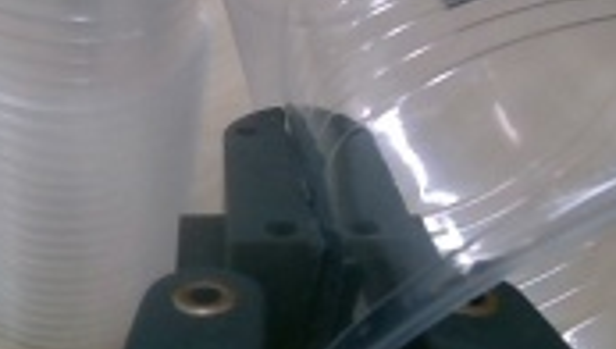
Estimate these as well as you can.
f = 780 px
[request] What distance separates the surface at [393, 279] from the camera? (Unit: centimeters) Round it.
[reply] 8
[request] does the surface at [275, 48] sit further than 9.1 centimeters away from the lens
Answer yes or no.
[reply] Yes.
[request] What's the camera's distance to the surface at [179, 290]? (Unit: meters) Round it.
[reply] 0.07
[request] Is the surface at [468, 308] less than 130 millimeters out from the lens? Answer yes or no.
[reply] Yes.
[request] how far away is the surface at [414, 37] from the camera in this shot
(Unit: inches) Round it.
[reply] 4
